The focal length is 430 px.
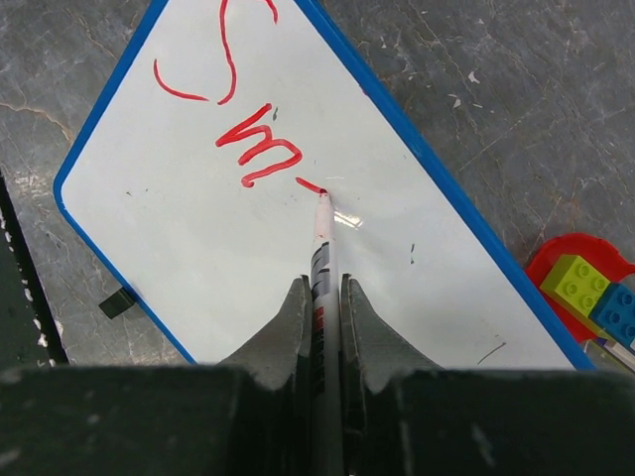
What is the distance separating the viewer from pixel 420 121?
33.0 centimetres

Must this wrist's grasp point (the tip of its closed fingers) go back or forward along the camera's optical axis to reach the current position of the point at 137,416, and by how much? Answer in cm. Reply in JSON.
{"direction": "back", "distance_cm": 11.7}

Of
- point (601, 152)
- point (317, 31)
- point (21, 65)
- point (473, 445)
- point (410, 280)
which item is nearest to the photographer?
point (473, 445)

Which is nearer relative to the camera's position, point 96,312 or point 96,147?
point 96,147

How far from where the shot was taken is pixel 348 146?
17.6 centimetres

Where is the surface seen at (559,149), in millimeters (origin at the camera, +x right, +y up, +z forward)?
(200, 73, 344)

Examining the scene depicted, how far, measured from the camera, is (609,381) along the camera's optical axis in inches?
1.31

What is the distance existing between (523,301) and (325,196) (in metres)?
0.09

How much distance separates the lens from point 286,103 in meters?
0.18

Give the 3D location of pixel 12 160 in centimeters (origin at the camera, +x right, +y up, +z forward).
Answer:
(-20.6, 5.3, 29.7)

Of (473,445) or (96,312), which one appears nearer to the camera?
(473,445)

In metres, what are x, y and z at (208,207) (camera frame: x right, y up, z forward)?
(-0.056, 0.016, 0.223)

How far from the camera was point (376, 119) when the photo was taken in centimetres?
16.5

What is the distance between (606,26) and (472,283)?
0.32 metres

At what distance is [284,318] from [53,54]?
0.30 m

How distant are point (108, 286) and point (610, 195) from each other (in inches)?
15.82

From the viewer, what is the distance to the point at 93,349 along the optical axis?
0.992 ft

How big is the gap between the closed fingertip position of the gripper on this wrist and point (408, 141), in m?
0.06

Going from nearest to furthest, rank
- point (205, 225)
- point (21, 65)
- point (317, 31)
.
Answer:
point (317, 31), point (205, 225), point (21, 65)

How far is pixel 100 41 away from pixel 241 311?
0.22 meters

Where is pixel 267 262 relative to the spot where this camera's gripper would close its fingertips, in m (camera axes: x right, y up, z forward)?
(-0.030, 0.005, 0.074)

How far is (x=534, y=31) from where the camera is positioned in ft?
1.12

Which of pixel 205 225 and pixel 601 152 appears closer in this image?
pixel 205 225

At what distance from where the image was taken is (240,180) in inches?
8.14

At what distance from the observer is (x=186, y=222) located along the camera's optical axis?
235 millimetres

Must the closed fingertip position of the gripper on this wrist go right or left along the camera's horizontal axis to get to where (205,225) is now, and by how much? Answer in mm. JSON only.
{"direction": "left", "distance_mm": 64}

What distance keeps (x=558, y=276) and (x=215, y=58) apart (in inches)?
10.47
